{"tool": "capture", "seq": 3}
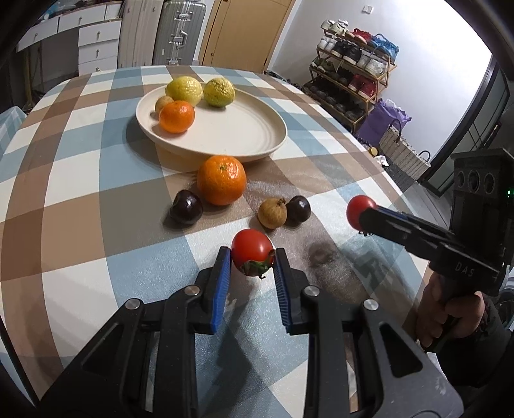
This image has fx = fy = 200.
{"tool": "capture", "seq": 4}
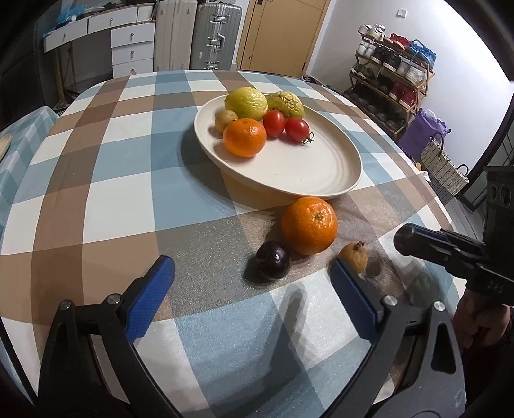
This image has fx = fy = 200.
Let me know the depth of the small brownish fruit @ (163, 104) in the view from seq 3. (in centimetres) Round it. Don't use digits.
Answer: twenty-one centimetres
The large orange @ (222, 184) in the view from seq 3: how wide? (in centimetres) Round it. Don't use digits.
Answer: four centimetres
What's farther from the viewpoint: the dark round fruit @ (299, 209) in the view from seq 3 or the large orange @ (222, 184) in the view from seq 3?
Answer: the dark round fruit
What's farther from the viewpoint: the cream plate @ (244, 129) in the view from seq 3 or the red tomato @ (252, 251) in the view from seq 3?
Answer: the cream plate
